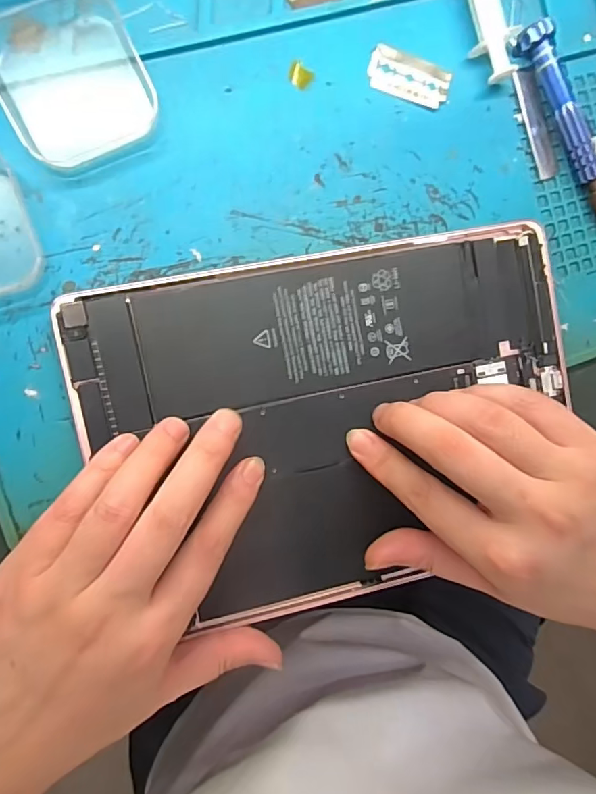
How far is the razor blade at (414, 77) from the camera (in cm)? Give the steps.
Edge pixels: (368, 62), (448, 94)
Actual size ≈ 4.4 cm
Size in the image = sqrt((448 - 368)^2 + (94 - 62)^2) = 86 px
Focal length ≈ 490 px
Distance = focal length * actual size / size in the image = 490 * 4.4 / 86 = 25.1 cm
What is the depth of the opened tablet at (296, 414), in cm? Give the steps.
Edge pixels: (80, 453), (566, 372)
Actual size ≈ 25.0 cm
Size in the image = sqrt((566 - 80)^2 + (453 - 372)^2) = 493 px
Distance = focal length * actual size / size in the image = 490 * 25.0 / 493 = 24.8 cm
